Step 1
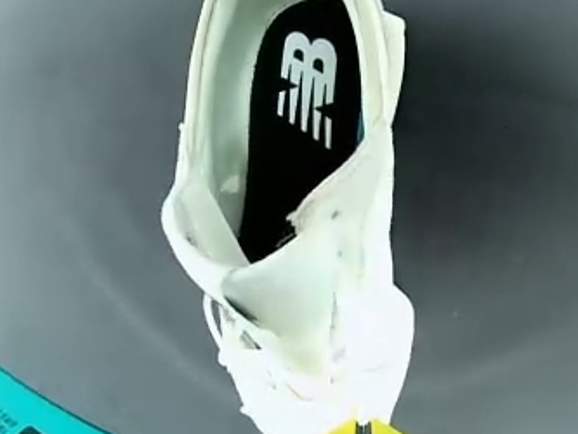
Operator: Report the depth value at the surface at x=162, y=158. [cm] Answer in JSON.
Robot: {"answer_cm": 24.6}
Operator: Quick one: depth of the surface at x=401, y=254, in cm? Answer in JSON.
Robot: {"answer_cm": 20.3}
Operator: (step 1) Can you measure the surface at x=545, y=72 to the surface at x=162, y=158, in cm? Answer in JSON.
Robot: {"answer_cm": 25.2}
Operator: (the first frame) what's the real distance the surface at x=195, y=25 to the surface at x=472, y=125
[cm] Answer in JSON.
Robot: {"answer_cm": 19.7}
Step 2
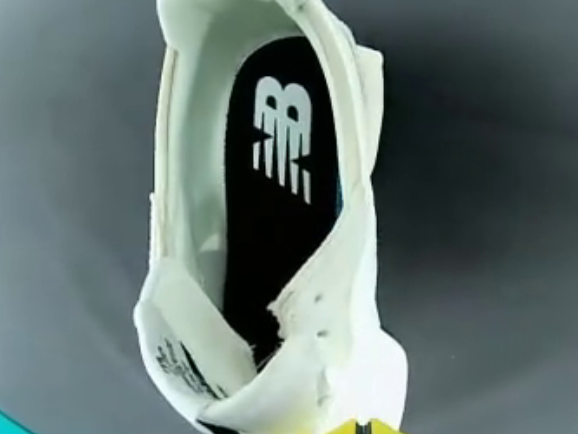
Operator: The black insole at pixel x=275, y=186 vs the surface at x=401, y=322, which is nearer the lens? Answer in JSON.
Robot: {"answer": "black insole at pixel x=275, y=186"}
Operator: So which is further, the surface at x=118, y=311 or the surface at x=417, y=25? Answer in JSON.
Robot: {"answer": "surface at x=118, y=311"}
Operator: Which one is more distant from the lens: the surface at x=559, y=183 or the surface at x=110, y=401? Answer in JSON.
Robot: {"answer": "surface at x=110, y=401"}
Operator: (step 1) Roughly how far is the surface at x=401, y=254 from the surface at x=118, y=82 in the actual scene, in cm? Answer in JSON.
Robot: {"answer_cm": 24.6}
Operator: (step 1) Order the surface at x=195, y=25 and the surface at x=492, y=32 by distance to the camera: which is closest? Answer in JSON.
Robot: {"answer": "surface at x=492, y=32"}
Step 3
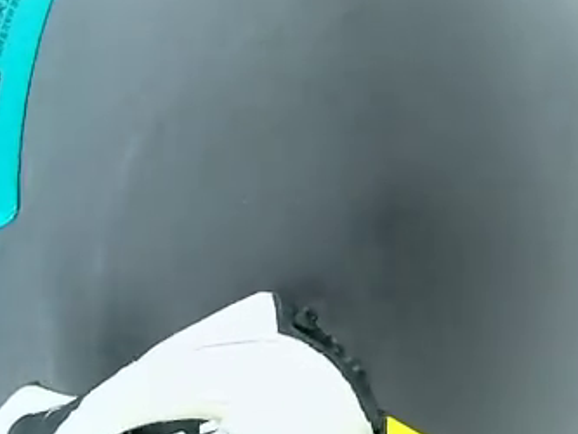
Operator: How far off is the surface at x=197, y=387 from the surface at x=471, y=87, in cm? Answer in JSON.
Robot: {"answer_cm": 25.6}
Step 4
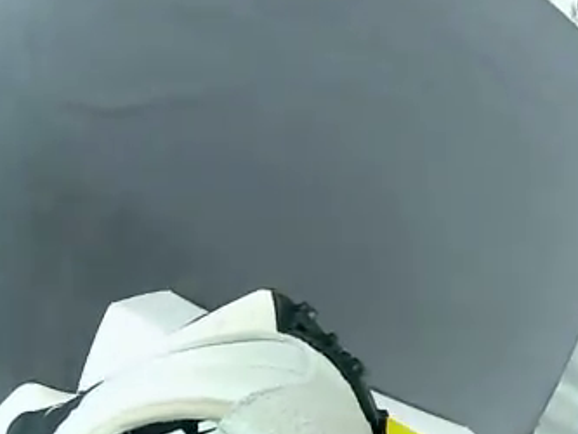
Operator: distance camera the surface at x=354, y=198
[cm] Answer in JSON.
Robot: {"answer_cm": 37.3}
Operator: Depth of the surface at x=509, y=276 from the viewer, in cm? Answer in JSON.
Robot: {"answer_cm": 36.9}
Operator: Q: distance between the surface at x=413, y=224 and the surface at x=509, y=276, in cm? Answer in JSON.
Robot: {"answer_cm": 13.8}
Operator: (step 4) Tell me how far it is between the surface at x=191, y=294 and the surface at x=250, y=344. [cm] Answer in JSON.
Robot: {"answer_cm": 26.9}
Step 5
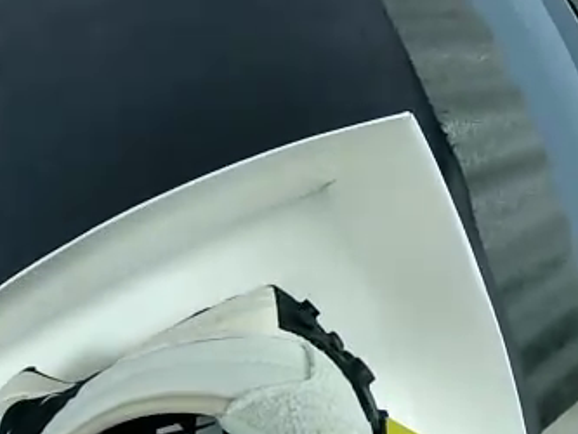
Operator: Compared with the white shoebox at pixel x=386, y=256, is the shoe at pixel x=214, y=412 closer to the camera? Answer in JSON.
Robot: {"answer": true}
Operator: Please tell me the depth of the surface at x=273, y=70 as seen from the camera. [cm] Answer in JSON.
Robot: {"answer_cm": 28.9}
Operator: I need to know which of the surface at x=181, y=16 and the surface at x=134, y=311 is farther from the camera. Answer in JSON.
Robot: {"answer": "surface at x=181, y=16"}
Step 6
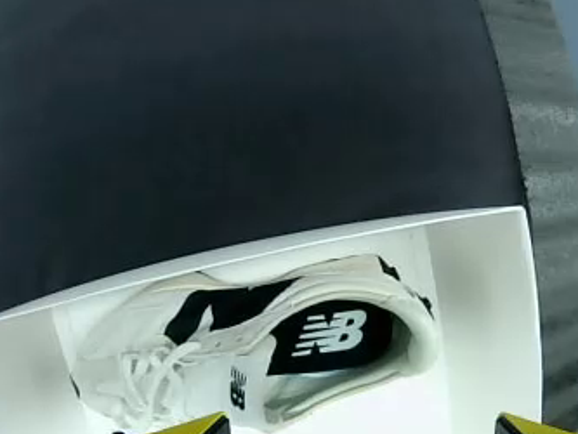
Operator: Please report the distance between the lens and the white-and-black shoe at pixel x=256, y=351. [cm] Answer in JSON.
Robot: {"answer_cm": 18.9}
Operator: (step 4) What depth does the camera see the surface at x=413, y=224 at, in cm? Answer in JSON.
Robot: {"answer_cm": 37.2}
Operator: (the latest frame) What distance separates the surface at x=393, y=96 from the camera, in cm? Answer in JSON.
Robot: {"answer_cm": 31.7}
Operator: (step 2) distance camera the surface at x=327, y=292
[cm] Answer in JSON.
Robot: {"answer_cm": 10.9}
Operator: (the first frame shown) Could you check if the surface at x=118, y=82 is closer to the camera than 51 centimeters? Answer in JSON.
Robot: {"answer": true}
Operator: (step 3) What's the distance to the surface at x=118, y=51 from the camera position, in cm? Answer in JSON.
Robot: {"answer_cm": 30.0}
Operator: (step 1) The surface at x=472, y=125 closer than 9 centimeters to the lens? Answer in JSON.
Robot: {"answer": false}
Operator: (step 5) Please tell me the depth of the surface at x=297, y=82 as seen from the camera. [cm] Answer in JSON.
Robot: {"answer_cm": 29.0}
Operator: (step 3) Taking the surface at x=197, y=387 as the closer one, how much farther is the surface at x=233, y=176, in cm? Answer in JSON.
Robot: {"answer_cm": 16.9}
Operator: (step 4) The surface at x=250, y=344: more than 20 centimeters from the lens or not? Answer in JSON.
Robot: {"answer": false}
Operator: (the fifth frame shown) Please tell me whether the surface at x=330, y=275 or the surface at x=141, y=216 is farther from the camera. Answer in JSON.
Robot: {"answer": "surface at x=330, y=275"}
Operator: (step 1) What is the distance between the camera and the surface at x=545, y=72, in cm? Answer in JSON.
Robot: {"answer_cm": 16.8}
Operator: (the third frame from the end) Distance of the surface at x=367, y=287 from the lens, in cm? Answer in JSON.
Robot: {"answer_cm": 36.2}
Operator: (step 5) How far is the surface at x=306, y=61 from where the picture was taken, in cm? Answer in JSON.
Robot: {"answer_cm": 29.5}
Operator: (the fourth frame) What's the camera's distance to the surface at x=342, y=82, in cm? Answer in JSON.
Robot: {"answer_cm": 38.9}
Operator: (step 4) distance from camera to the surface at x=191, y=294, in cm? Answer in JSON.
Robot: {"answer_cm": 35.5}
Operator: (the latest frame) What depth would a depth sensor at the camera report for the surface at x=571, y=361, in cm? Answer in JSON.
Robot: {"answer_cm": 31.1}
